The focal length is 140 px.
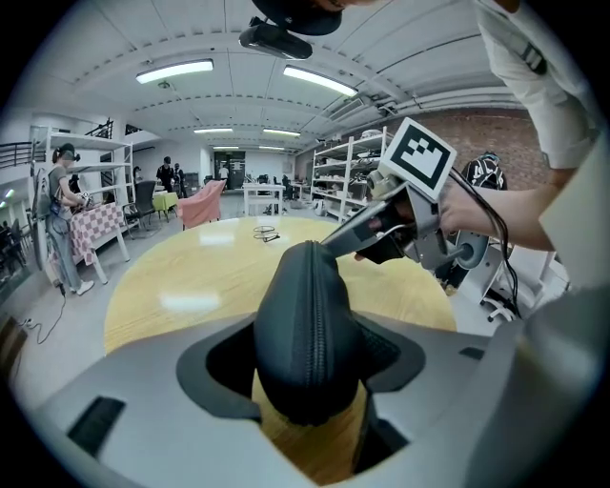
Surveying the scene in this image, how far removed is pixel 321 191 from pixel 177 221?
156.59 inches

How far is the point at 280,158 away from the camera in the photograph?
17.307ft

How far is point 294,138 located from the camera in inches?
192.33

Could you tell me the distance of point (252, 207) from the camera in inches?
146.57

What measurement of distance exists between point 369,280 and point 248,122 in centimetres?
578.8

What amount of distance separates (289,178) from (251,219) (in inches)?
226.34

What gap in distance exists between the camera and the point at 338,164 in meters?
3.251

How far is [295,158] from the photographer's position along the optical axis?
538.8cm

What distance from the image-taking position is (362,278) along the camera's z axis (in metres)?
0.230

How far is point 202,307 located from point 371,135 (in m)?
3.267

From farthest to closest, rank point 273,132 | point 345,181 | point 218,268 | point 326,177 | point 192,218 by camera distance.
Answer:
point 273,132 > point 326,177 > point 345,181 > point 192,218 > point 218,268

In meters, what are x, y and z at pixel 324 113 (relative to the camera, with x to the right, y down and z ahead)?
(0.528, -3.294, 2.990)

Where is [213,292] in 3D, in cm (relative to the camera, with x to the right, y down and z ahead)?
(-12.0, 6.8, 16.5)

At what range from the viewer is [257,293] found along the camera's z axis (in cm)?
17.6

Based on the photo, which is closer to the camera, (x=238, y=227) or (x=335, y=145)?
(x=238, y=227)

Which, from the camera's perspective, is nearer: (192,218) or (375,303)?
(375,303)

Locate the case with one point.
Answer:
[311,314]

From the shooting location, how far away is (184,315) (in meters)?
0.123
